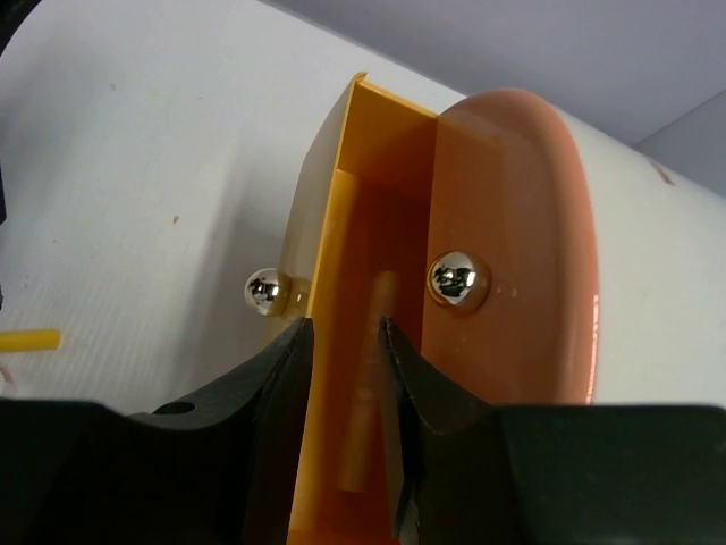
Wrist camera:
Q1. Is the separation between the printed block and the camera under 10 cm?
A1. The camera can't see the printed block from here.

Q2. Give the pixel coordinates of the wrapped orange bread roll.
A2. I can't answer that: there isn't a wrapped orange bread roll in the photo.

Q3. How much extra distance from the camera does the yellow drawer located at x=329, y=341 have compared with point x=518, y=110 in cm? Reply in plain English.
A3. Behind point x=518, y=110, at a greater camera distance, sits the yellow drawer located at x=329, y=341, by 8.1 cm.

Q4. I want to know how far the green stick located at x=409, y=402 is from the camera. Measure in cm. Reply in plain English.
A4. I can't answer that: there isn't a green stick in the photo.

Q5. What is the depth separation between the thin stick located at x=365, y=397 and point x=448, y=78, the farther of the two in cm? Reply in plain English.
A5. Measured from the camera, point x=448, y=78 sits behind the thin stick located at x=365, y=397 by 30.4 cm.

